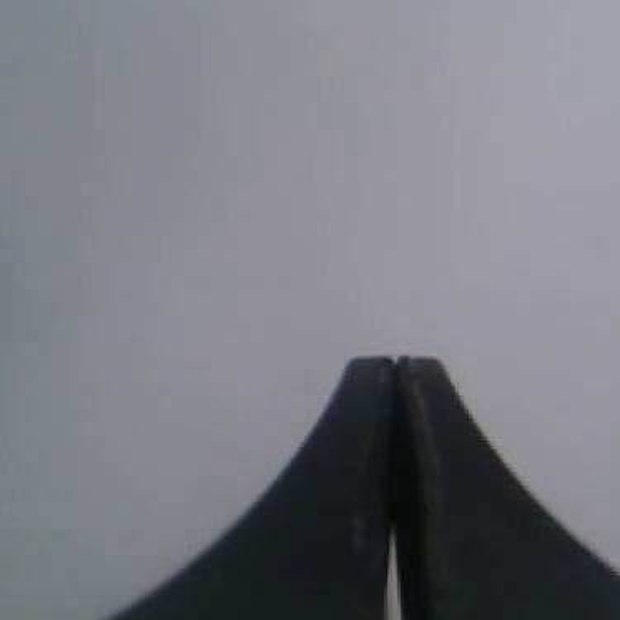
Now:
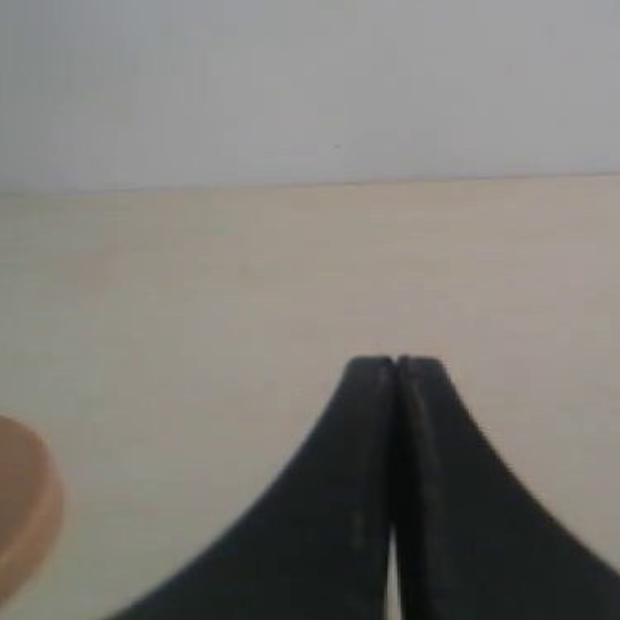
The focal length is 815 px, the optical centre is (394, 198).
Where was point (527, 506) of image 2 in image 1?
on the gripper
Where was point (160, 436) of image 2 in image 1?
out of view
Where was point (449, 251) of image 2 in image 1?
out of view
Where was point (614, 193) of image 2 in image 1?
out of view
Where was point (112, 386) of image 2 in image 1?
out of view
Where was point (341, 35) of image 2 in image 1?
hidden
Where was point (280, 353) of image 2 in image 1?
out of view
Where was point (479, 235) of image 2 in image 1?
out of view
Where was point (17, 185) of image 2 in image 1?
out of view
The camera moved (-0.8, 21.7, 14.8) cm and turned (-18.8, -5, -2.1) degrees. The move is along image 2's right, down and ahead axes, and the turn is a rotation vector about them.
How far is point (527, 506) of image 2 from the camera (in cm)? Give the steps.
In image 1: it moves with the camera, so can't triangulate
Estimated depth ≈ 8.0 cm
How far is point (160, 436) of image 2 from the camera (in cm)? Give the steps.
In image 1: out of view, so can't triangulate
Estimated depth ≈ 42.7 cm
